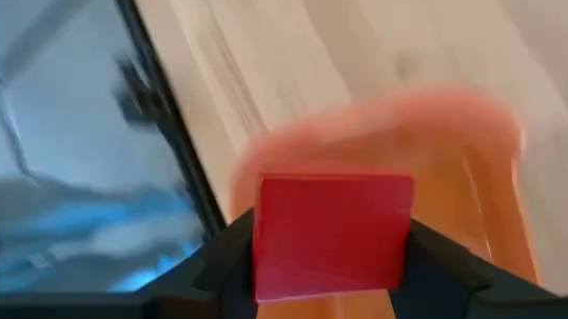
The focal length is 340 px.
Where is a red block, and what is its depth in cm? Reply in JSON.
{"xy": [332, 217], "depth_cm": 8.3}
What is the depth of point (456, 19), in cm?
29.3
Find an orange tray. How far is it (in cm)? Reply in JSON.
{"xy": [435, 133], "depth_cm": 28.6}
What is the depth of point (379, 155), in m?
0.303
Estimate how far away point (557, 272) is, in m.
0.238
